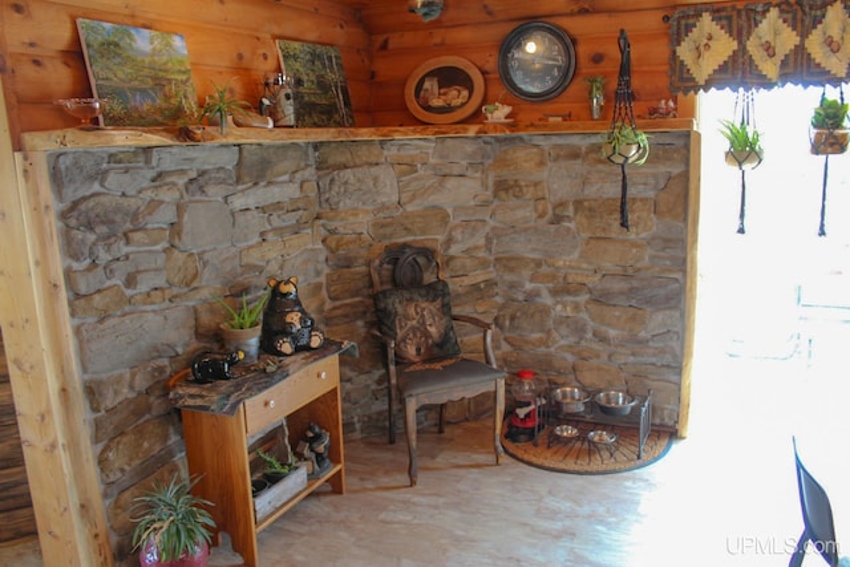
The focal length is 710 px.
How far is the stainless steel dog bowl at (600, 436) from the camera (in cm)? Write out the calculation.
Edge pixels: (587, 435), (616, 438)
Physical size ~ 15.2 cm
Size in pixels = sqrt((616 - 587)**2 + (438 - 435)**2) = 29 px
Depth = focal length * physical size / size in pixels = 710 * 15.2 / 29 = 372.1 cm
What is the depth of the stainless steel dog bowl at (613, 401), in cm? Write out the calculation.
Edge pixels: (594, 401), (637, 401)
Physical size ~ 22.7 cm
Size in pixels = 637 - 594 = 43 px
Depth = focal length * physical size / size in pixels = 710 * 22.7 / 43 = 374.8 cm
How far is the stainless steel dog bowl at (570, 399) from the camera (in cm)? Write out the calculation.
Edge pixels: (552, 398), (589, 398)
Physical size ~ 20.1 cm
Size in pixels = 589 - 552 = 37 px
Depth = focal length * physical size / size in pixels = 710 * 20.1 / 37 = 385.7 cm
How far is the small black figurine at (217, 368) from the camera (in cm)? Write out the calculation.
Edge pixels: (192, 360), (243, 360)
Physical size ~ 19.5 cm
Size in pixels = 243 - 192 = 51 px
Depth = focal length * physical size / size in pixels = 710 * 19.5 / 51 = 271.5 cm
